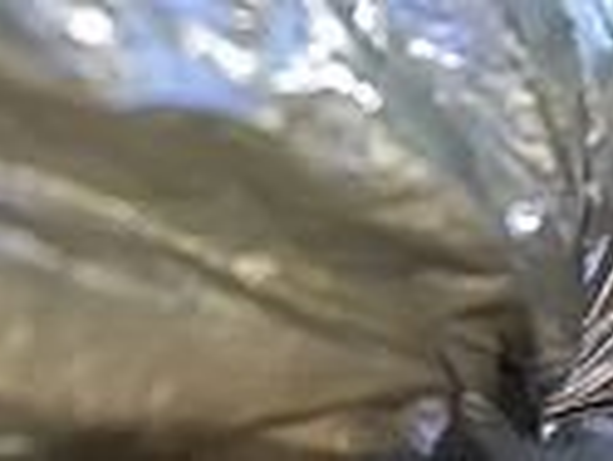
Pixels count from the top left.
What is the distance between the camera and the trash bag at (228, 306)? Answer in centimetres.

6.6 centimetres

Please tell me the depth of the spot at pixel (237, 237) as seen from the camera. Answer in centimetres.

6.9 centimetres

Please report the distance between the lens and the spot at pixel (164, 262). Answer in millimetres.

62 millimetres

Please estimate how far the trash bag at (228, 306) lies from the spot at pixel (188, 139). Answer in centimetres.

2.5 centimetres

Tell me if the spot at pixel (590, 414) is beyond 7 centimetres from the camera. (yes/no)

Yes

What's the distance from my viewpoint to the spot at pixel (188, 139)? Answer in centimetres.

6.2 centimetres

